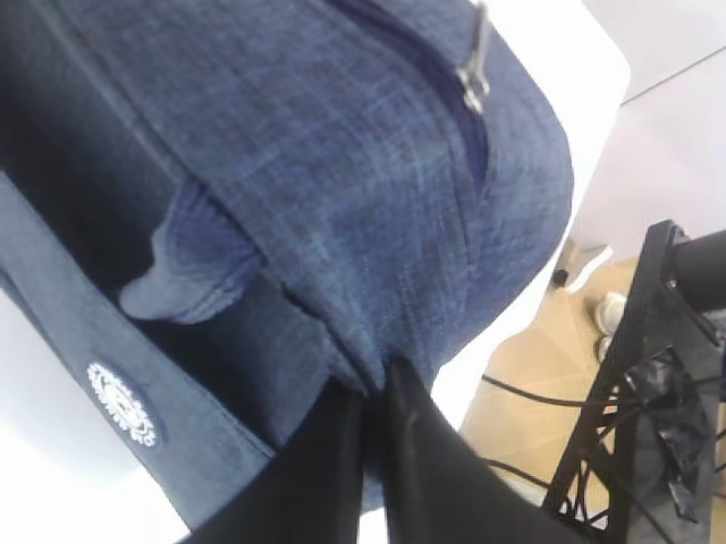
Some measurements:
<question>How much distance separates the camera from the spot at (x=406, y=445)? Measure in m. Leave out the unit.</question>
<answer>0.084</answer>
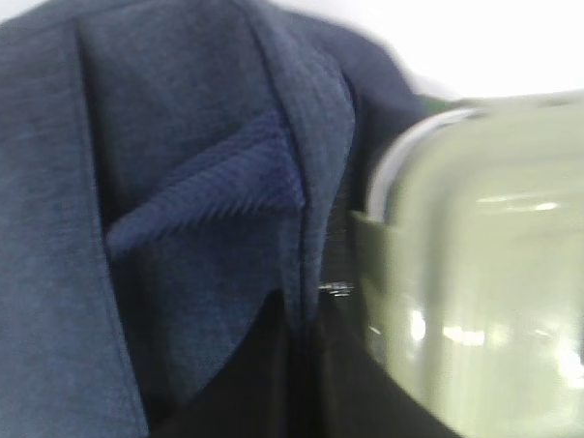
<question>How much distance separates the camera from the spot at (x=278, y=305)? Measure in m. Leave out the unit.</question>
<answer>0.109</answer>
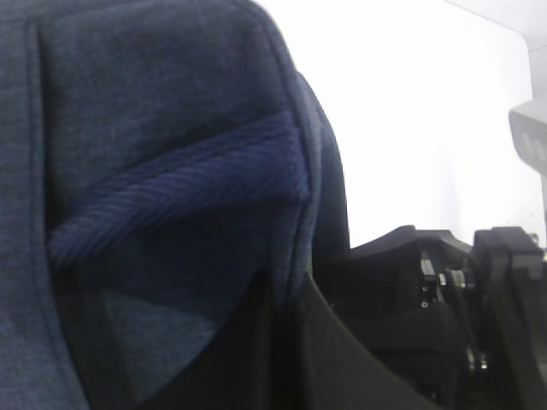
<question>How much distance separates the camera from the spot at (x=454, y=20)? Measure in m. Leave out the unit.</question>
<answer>0.602</answer>
